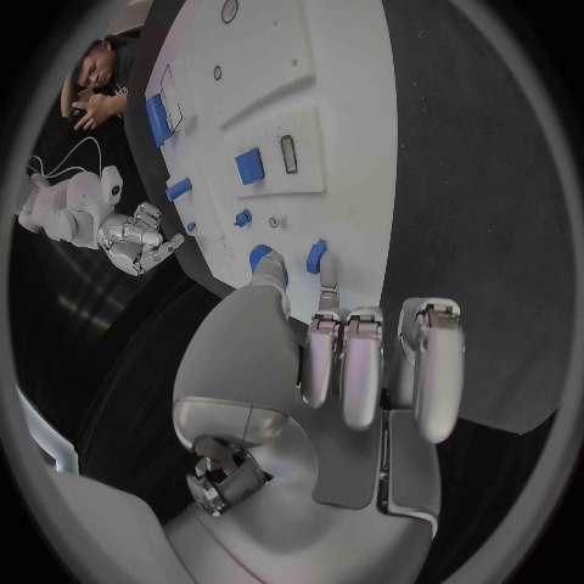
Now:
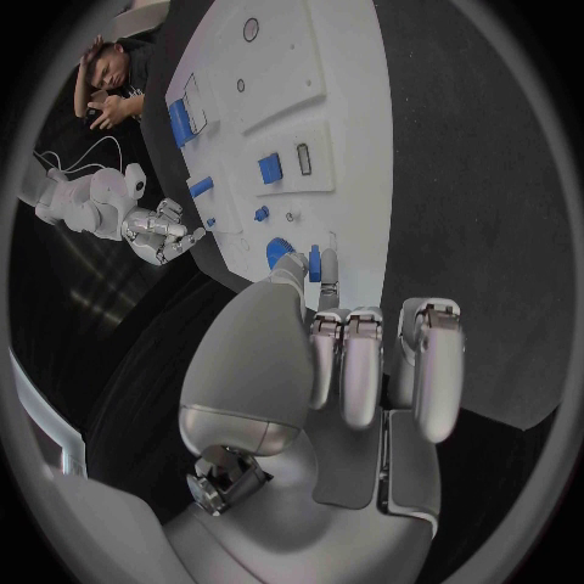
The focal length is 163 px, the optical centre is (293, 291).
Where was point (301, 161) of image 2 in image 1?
[285, 156]
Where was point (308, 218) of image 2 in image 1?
[295, 223]
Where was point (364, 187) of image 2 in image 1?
[361, 188]
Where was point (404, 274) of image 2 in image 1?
[405, 287]
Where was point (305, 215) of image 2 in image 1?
[292, 220]
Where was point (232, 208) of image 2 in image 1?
[213, 212]
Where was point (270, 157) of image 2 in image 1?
[250, 153]
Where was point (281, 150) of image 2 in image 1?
[262, 144]
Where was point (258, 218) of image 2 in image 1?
[239, 223]
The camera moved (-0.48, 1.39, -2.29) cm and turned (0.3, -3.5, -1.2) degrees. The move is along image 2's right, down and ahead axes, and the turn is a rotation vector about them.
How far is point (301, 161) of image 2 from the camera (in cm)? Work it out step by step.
Same point in image 1: (285, 156)
Lens distortion: too large to triangulate
Estimated depth ≈ 13.6 cm
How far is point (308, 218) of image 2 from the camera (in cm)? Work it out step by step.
Same point in image 1: (295, 223)
Lens distortion: too large to triangulate
Estimated depth ≈ 18.0 cm
